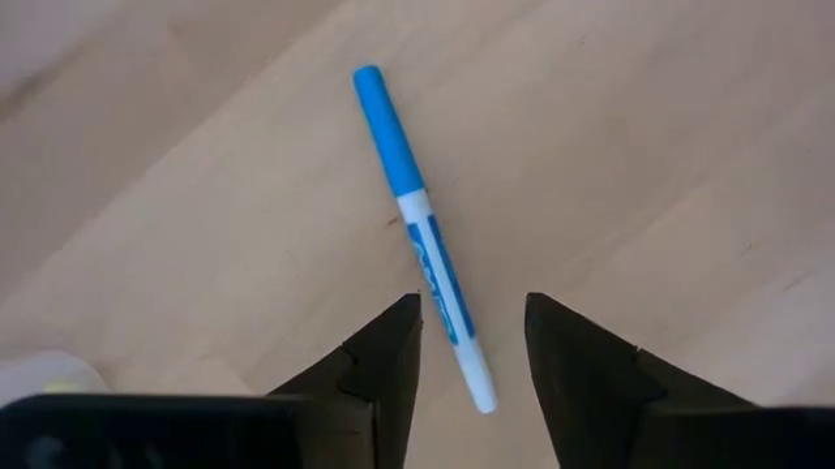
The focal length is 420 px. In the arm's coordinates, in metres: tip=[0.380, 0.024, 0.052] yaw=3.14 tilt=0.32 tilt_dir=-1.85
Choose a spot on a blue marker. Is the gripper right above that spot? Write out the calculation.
Blue marker: pixel (384, 123)
Going straight down, the gripper lands at: (436, 283)
Offset right in the picture ~ -0.019 m
Offset up in the picture ~ 0.059 m
Picture right, in the arm's axes = (cos(yaw), sin(yaw)) = (cos(3.14), sin(3.14)) = (-1.000, 0.002)
Picture up, in the arm's axes = (-sin(yaw), cos(yaw)) = (-0.002, -1.000)
Move = offset right * picture right + offset up * picture up = -0.019 * (-1.000, 0.002) + 0.059 * (-0.002, -1.000) = (0.019, -0.059) m
New position = tip + move = (0.380, 0.024) + (0.019, -0.059) = (0.399, -0.035) m
Length of the move = sqrt(0.019**2 + (-0.059)**2) = 0.062 m
Lined up (within 0.02 m)? 0.062 >= 0.02, so no
